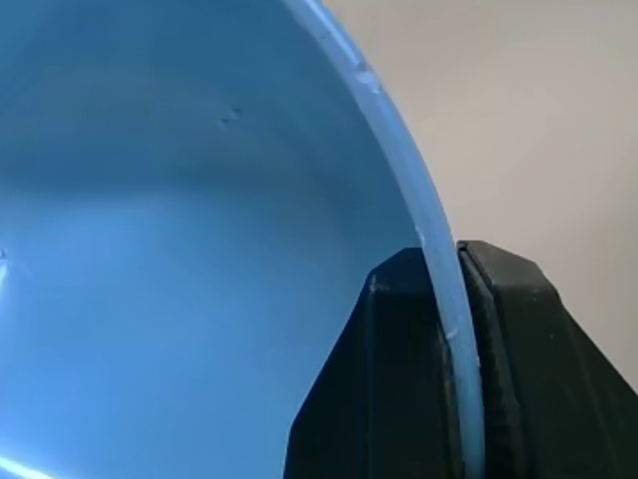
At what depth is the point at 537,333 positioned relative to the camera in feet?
0.223

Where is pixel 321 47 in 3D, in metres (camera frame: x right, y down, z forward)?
(0.000, -0.019, 0.069)

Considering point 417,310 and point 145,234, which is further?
point 145,234

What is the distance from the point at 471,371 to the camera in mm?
69

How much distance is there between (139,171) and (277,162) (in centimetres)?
2.8

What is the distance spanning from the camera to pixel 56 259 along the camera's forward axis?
5.46 inches

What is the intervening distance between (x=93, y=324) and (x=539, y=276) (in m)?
0.092

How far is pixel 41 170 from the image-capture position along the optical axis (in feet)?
0.441

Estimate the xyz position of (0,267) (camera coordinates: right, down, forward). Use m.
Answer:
(-0.061, 0.005, 0.142)

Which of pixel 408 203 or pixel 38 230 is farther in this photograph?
pixel 38 230

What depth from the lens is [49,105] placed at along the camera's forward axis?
128 millimetres

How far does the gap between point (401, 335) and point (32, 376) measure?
98mm

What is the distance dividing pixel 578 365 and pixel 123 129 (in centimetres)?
9.0

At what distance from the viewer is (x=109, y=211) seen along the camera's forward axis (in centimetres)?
13.3

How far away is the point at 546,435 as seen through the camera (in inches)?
2.40

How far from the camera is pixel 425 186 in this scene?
70mm

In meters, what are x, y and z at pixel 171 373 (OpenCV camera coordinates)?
(-0.027, 0.024, 0.132)

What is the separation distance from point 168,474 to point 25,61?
0.078 meters

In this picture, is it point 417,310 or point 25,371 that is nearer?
point 417,310

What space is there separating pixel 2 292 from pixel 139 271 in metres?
0.030

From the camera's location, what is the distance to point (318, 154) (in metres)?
0.110
